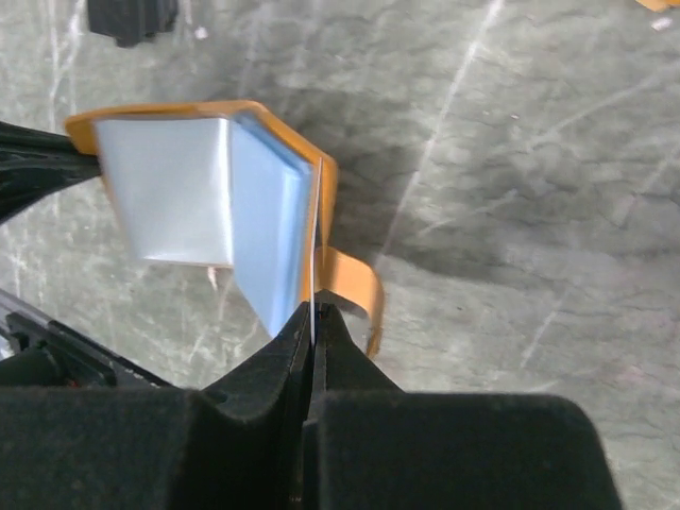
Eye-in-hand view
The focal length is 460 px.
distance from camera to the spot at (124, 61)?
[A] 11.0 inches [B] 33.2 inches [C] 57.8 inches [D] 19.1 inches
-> A
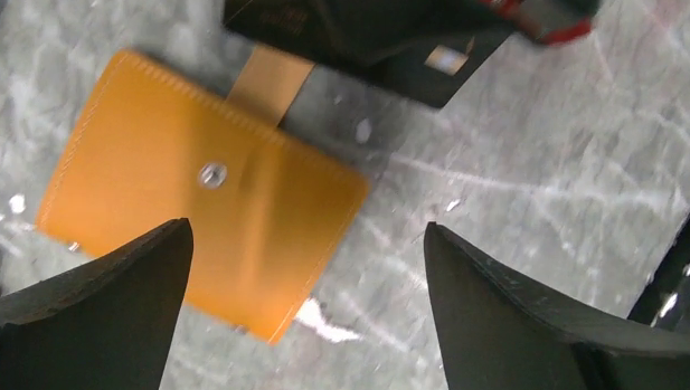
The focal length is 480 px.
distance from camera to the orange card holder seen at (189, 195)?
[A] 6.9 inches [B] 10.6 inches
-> A
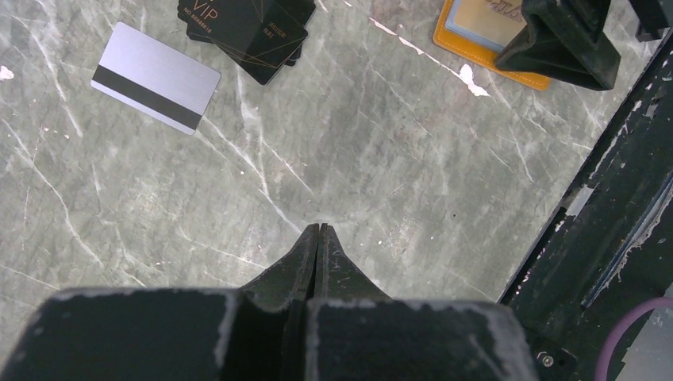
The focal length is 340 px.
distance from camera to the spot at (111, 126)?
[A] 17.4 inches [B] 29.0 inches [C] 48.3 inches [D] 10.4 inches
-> D
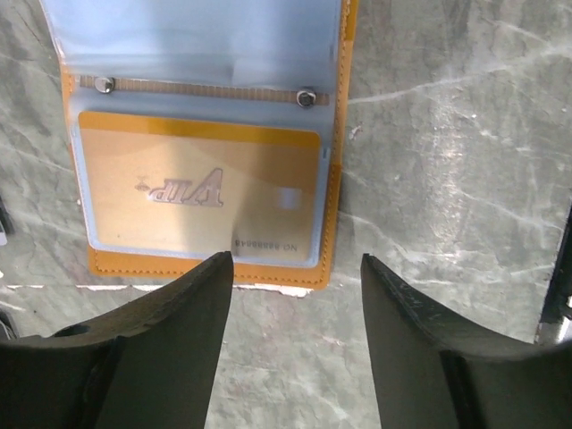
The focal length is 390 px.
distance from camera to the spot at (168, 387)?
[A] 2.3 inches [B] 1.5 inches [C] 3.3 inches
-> C
